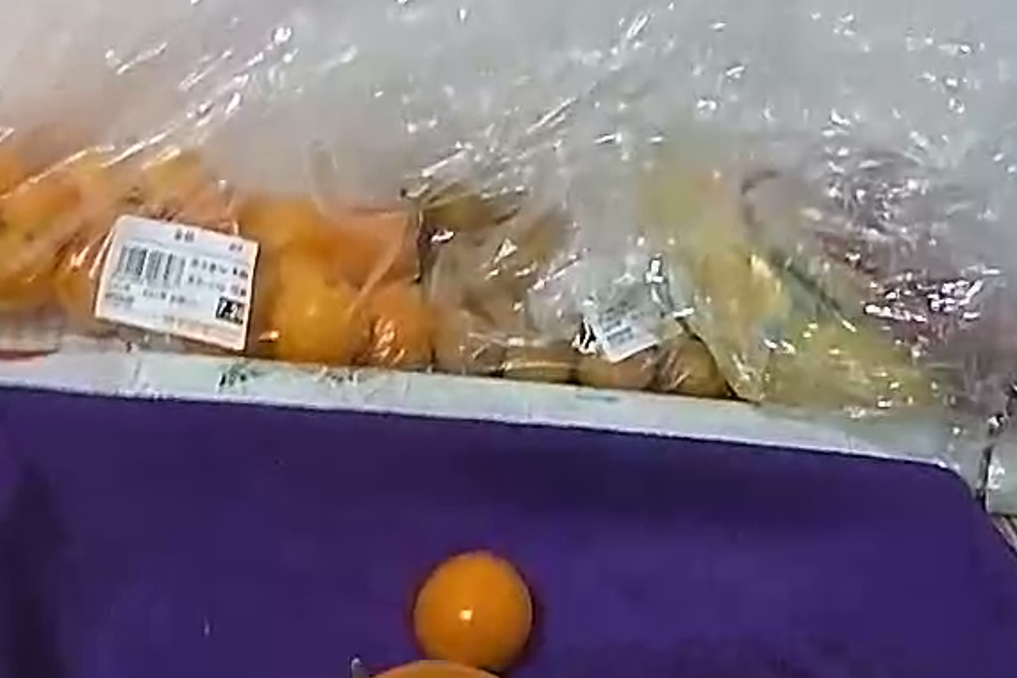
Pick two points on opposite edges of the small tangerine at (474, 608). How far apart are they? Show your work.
Actual size ≈ 3.2 cm
Edges: (416, 596), (533, 621)
Apparent size = sqrt((533 - 416)^2 + (621 - 596)^2) = 120 px
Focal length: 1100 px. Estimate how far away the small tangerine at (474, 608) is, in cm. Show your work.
Distance from the camera = focal length * actual size / apparent size = 1100 * 3.2 / 120 = 29.3 cm
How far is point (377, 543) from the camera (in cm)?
32.3
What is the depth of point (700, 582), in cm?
35.0
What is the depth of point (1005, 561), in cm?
35.0
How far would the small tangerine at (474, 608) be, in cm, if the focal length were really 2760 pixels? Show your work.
Distance from the camera = focal length * actual size / apparent size = 2760 * 3.2 / 120 = 73.6 cm
